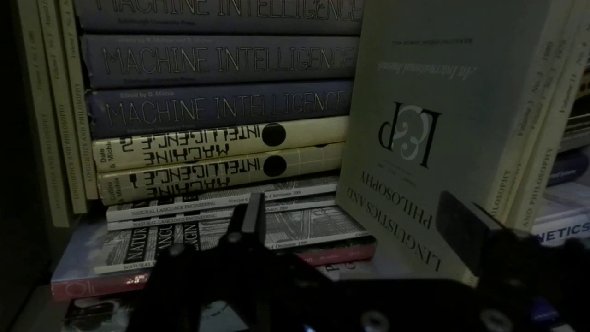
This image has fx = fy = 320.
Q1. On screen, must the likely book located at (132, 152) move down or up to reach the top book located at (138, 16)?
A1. up

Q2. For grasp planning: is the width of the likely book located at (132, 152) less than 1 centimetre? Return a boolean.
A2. false

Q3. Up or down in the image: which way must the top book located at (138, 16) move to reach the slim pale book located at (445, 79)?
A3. down

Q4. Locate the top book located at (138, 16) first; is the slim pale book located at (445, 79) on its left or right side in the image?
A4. right

